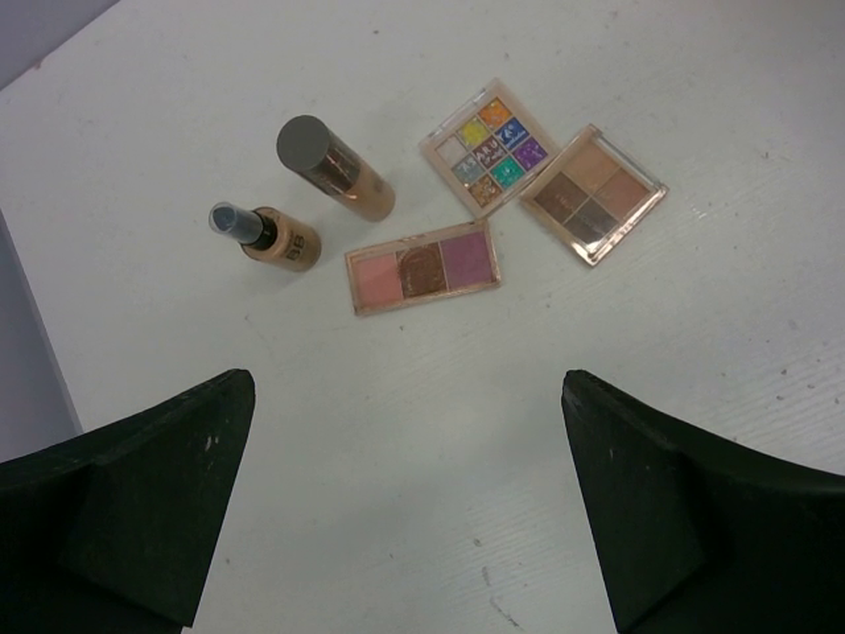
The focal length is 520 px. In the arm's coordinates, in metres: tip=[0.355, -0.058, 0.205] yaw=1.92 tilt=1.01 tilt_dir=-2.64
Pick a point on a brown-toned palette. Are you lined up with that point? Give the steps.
Brown-toned palette: pixel (590, 197)
Going straight down, the gripper lands at: (493, 378)
Offset right in the image ≈ 0.067 m
Offset up in the image ≈ 0.116 m
Image right, in the arm's axes = (cos(yaw), sin(yaw)) = (cos(1.92), sin(1.92)) = (-0.342, 0.940)
Image up, in the arm's axes = (-sin(yaw), cos(yaw)) = (-0.940, -0.342)
Move = offset right * image right + offset up * image up = 0.067 * (-0.342, 0.940) + 0.116 * (-0.940, -0.342) = (-0.132, 0.023) m
Goal = tip + move = (0.355, -0.058) + (-0.132, 0.023) = (0.223, -0.035) m
Length of the move = sqrt((-0.132)^2 + 0.023^2) = 0.134 m
Lined up (within 0.02 m)? 0.134 >= 0.02, so no
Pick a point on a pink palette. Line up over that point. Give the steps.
Pink palette: pixel (446, 263)
Going straight down, the gripper lands at: (493, 378)
Offset right in the image ≈ -0.030 m
Offset up in the image ≈ 0.079 m
Image right, in the arm's axes = (cos(yaw), sin(yaw)) = (cos(1.92), sin(1.92)) = (-0.342, 0.940)
Image up, in the arm's axes = (-sin(yaw), cos(yaw)) = (-0.940, -0.342)
Move = offset right * image right + offset up * image up = -0.030 * (-0.342, 0.940) + 0.079 * (-0.940, -0.342) = (-0.064, -0.055) m
Goal = tip + move = (0.355, -0.058) + (-0.064, -0.055) = (0.291, -0.113) m
Length of the move = sqrt((-0.064)^2 + (-0.055)^2) = 0.084 m
Lined up already (within 0.02 m)? 0.084 >= 0.02, so no
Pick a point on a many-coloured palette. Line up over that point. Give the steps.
Many-coloured palette: pixel (489, 151)
Going straight down, the gripper lands at: (493, 378)
Offset right in the image ≈ 0.001 m
Offset up in the image ≈ 0.155 m
Image right, in the arm's axes = (cos(yaw), sin(yaw)) = (cos(1.92), sin(1.92)) = (-0.342, 0.940)
Image up, in the arm's axes = (-sin(yaw), cos(yaw)) = (-0.940, -0.342)
Move = offset right * image right + offset up * image up = 0.001 * (-0.342, 0.940) + 0.155 * (-0.940, -0.342) = (-0.146, -0.052) m
Goal = tip + move = (0.355, -0.058) + (-0.146, -0.052) = (0.209, -0.110) m
Length of the move = sqrt((-0.146)^2 + (-0.052)^2) = 0.155 m
Lined up already (within 0.02 m)? 0.155 >= 0.02, so no
